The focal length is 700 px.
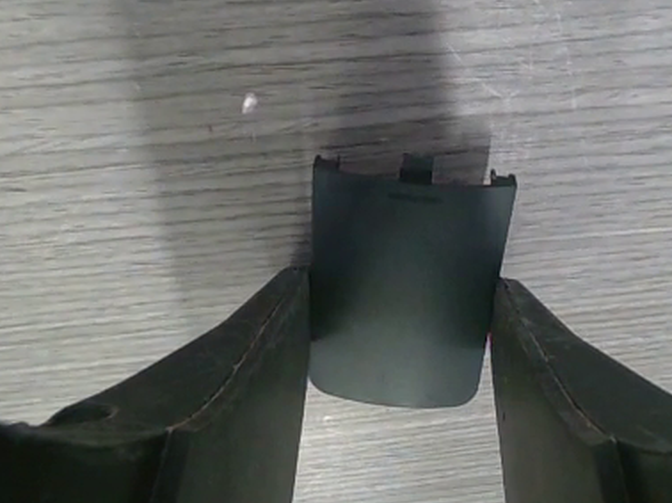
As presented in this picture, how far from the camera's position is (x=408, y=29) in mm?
124

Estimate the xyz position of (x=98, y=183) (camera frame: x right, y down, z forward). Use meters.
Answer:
(-0.046, -0.013, 0.140)

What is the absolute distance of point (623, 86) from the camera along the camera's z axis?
0.131 meters

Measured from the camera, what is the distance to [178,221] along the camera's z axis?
0.145 metres

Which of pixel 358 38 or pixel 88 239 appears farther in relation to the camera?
pixel 88 239

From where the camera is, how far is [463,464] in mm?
189

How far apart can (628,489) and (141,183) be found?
109 millimetres

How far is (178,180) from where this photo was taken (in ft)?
0.458

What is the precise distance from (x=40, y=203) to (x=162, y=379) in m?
0.067

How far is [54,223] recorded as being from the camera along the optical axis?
14.4 centimetres

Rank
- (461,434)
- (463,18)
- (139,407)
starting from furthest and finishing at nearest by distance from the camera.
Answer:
(461,434), (463,18), (139,407)

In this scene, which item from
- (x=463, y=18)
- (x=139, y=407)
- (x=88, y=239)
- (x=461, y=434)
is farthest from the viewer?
(x=461, y=434)

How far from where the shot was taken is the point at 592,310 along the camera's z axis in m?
0.161

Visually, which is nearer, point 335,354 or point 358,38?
point 358,38

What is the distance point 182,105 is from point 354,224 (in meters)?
0.039

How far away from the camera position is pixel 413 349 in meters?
0.147

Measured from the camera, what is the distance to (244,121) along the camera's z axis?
13.3cm

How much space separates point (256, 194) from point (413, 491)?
10.0 cm

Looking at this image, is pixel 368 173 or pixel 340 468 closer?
pixel 368 173

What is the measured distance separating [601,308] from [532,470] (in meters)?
0.074

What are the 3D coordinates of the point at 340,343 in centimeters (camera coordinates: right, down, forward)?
(0.1, 1.9, 14.9)

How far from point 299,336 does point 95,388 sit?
6.2 cm

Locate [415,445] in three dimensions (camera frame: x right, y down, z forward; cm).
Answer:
(2.1, 5.0, 18.4)
